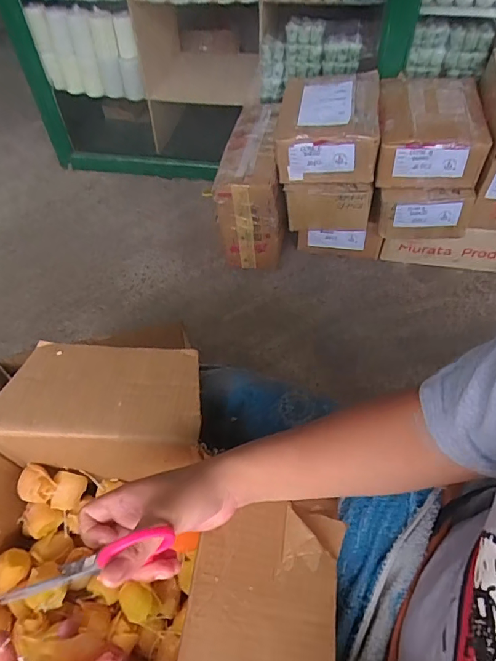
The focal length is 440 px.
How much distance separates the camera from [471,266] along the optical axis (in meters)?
1.408

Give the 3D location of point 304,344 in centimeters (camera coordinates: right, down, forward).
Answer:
(15.6, 4.0, 122.0)

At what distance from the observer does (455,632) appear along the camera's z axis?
0.977ft

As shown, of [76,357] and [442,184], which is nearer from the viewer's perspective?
[76,357]

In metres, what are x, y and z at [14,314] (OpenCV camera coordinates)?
(-0.699, -0.047, 1.319)

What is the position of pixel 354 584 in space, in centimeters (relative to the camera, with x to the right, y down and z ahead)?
(9.5, 22.7, 39.4)

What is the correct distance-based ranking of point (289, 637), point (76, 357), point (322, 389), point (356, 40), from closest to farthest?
point (289, 637)
point (76, 357)
point (322, 389)
point (356, 40)

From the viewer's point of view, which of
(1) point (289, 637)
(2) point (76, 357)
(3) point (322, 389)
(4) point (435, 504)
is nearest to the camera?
(1) point (289, 637)

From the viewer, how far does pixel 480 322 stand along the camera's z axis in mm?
1302

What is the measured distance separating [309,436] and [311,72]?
4.222ft

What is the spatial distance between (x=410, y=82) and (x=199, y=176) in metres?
0.760

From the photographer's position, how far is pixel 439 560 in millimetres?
368

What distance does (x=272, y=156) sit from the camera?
1220 mm

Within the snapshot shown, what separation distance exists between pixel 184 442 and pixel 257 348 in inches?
30.56

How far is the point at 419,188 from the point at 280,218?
0.397 meters

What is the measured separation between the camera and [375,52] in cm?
152.4

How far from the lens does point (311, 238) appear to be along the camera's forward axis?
53.01 inches

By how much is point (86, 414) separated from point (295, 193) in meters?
0.925

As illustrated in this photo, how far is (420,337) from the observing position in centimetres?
125.6

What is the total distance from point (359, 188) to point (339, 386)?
535 millimetres

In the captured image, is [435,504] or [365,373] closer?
[435,504]

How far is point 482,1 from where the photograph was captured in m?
1.551

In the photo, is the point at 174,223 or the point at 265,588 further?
the point at 174,223
